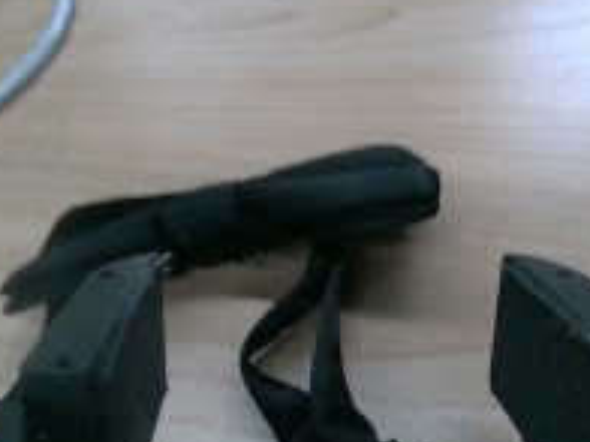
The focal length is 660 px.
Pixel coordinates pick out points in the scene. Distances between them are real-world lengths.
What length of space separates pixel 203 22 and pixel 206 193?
0.102 meters

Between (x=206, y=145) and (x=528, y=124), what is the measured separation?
87 millimetres

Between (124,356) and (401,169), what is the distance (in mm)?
83

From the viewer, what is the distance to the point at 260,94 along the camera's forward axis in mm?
198

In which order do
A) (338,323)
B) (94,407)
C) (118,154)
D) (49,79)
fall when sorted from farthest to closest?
(49,79) → (118,154) → (338,323) → (94,407)

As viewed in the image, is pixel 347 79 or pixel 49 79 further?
pixel 49 79

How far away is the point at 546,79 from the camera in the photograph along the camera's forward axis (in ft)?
0.595

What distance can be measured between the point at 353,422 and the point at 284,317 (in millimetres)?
28

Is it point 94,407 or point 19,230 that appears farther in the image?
point 19,230

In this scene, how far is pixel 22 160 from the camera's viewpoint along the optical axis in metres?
0.199

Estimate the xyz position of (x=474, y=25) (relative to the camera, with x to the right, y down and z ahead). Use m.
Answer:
(0.053, -0.058, 0.201)

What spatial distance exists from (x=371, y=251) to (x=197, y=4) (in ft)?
0.415

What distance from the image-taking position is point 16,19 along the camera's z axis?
0.250 metres

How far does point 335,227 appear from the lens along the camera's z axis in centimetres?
14.2

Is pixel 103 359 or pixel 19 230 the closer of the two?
pixel 103 359

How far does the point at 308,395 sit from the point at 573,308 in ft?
0.206

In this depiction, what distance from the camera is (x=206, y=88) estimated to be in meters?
0.205

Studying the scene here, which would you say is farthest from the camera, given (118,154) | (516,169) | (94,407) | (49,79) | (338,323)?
(49,79)

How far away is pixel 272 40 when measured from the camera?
0.214m

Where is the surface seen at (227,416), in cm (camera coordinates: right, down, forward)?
(-1.4, 4.1, 13.6)

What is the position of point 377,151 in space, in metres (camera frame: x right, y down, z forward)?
(0.019, -0.015, 0.150)

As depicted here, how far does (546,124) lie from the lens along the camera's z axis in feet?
0.562

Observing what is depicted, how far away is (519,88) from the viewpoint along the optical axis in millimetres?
181
